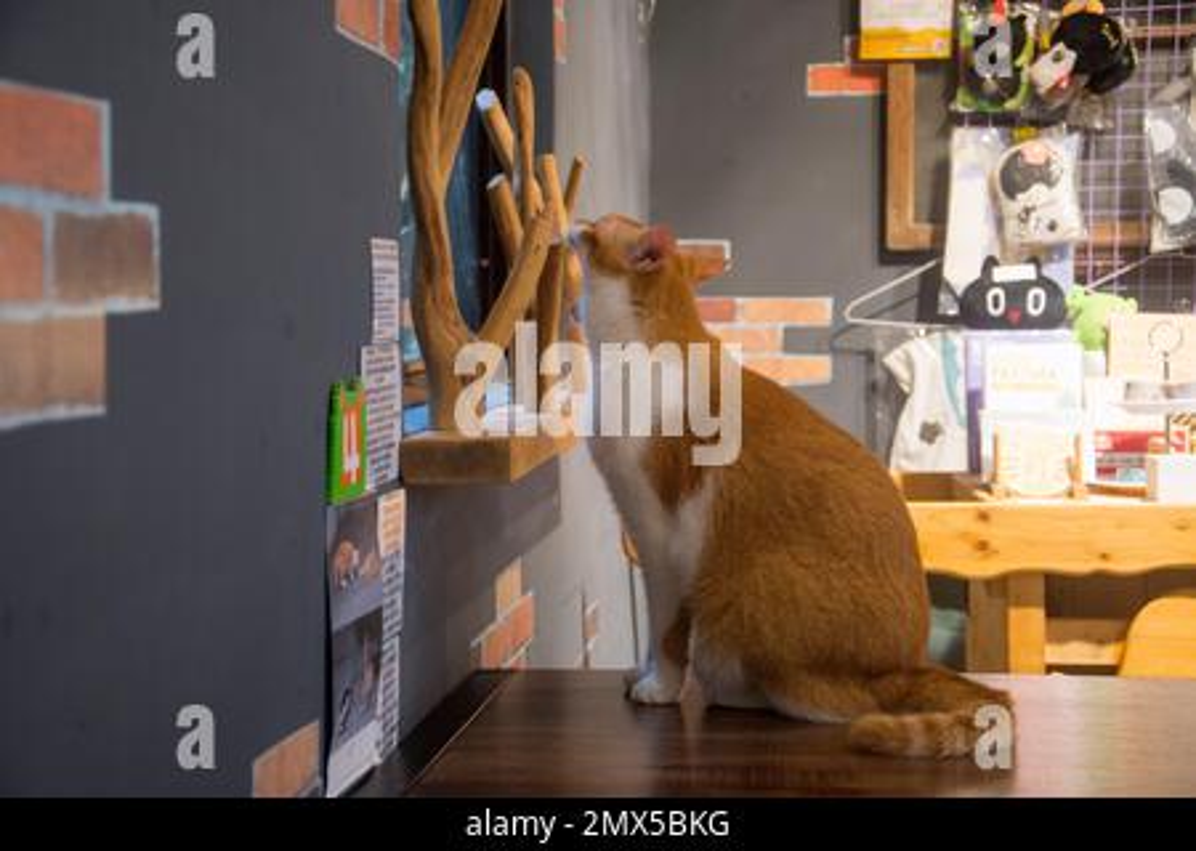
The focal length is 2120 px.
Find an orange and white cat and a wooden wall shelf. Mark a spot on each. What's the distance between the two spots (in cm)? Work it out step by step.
Orange and white cat: at (766, 541), depth ≈ 177.1 cm
Wooden wall shelf: at (477, 458), depth ≈ 173.0 cm
Difference across the image ≈ 24.9 cm
Depth difference = 177.1 - 173.0 = 4.1 cm
Distance = √(difference across the image² + depth difference²) = √(24.9² + 4.1²) = 25.2 cm
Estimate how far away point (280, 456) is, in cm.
145.0
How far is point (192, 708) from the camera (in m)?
1.325
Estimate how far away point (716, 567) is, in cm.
177.9
